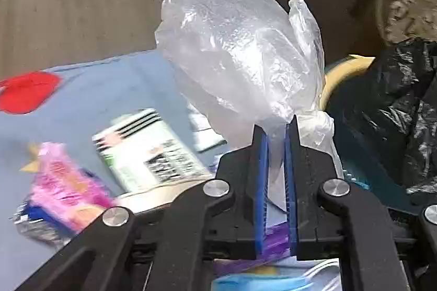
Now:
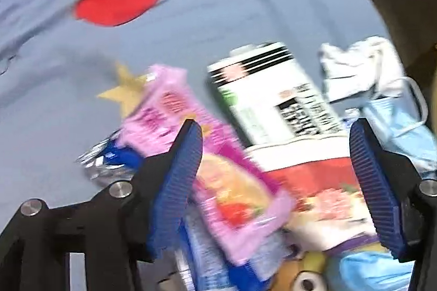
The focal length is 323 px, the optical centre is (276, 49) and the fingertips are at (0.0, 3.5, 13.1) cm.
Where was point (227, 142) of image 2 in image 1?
[100, 194]
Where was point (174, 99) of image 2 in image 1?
[59, 166]
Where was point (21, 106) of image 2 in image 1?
out of view
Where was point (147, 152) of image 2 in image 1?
[49, 208]
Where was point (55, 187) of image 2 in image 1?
[2, 242]
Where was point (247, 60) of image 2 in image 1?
[122, 127]
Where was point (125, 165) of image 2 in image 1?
[42, 220]
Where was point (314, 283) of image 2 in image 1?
out of view
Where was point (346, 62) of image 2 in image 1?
[209, 115]
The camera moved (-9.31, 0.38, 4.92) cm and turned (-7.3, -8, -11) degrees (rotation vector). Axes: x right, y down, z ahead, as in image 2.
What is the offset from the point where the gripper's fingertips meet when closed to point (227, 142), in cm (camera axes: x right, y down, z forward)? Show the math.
In image 1: (100, 194)
Lens distortion: too large to triangulate
Depth by eye ≈ 18.1 cm
Right of the camera ≈ -2.8 cm
Down from the camera ≈ 5.4 cm
Offset = (right, down, depth) - fingertips = (-2.8, 5.4, 18.1) - (0.0, 3.5, 13.1) = (-2.8, 1.9, 5.0) cm
Would the fingertips close on that exact spot? no
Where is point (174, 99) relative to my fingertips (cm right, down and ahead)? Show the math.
In image 1: (59, 166)
Lens distortion: too large to triangulate
Depth by eye ≈ 18.4 cm
Right of the camera ≈ -6.0 cm
Down from the camera ≈ 3.0 cm
Offset = (right, down, depth) - fingertips = (-6.0, 3.0, 18.4) - (0.0, 3.5, 13.1) = (-6.0, -0.5, 5.3) cm
Would the fingertips close on that exact spot? no
